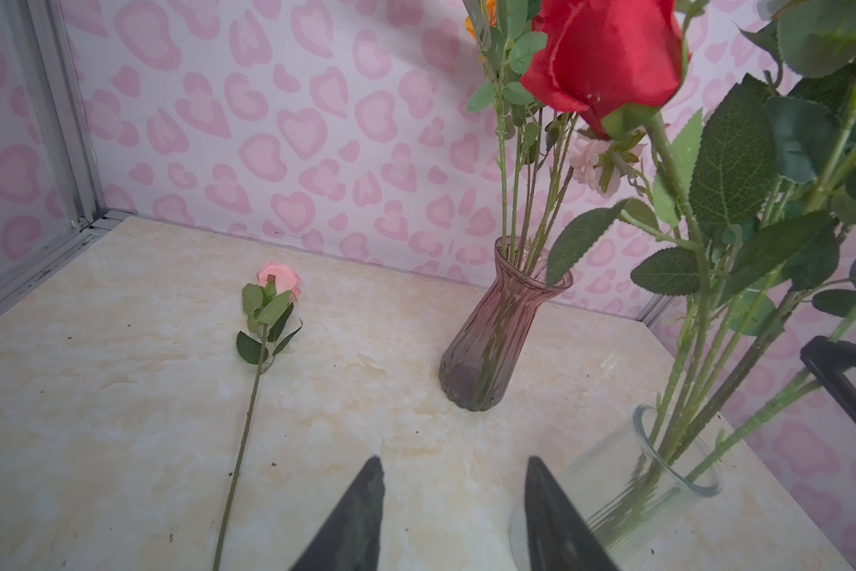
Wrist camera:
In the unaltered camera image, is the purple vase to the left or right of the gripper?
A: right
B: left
A
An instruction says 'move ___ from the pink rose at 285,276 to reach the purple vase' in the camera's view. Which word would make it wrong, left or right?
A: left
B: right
A
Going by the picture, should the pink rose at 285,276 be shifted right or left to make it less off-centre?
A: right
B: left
A
